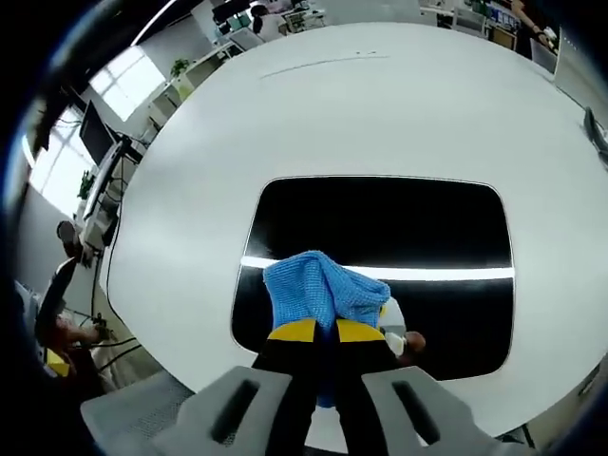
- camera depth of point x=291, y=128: 0.22 m.
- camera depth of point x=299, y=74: 0.29 m.
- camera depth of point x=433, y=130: 0.17 m.
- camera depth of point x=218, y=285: 0.17 m.
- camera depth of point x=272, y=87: 0.30 m.
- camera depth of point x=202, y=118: 0.34 m.
